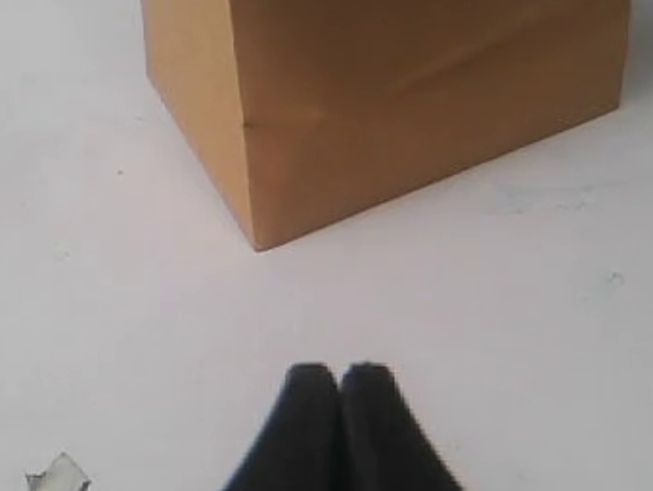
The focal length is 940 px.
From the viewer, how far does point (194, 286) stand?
40.9 centimetres

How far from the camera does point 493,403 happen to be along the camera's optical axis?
0.341 metres

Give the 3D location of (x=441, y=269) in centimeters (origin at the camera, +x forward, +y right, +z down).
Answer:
(40.2, 4.9, 1.0)

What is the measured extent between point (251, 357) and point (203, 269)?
0.062m

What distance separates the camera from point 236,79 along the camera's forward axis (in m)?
0.367

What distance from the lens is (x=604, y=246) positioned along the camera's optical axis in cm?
40.5

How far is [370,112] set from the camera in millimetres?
394

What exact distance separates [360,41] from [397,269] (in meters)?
0.100

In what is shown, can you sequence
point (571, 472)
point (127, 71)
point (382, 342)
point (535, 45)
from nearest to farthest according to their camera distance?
1. point (571, 472)
2. point (382, 342)
3. point (535, 45)
4. point (127, 71)

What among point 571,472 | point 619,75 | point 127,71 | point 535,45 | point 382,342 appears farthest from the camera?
point 127,71

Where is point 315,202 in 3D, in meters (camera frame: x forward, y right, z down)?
(0.419, -0.005, -0.019)

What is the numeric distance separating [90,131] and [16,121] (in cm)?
5.0

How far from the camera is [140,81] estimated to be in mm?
568

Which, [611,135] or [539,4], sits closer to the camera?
[539,4]

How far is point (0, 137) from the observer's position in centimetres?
52.7

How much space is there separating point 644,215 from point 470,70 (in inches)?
3.98

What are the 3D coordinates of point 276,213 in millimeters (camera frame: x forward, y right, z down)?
(414, -22, -14)

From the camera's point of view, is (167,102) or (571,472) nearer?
(571,472)

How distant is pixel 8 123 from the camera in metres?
0.539

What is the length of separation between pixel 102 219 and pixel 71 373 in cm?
10.3

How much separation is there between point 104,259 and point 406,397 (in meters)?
0.163

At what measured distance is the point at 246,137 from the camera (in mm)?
383
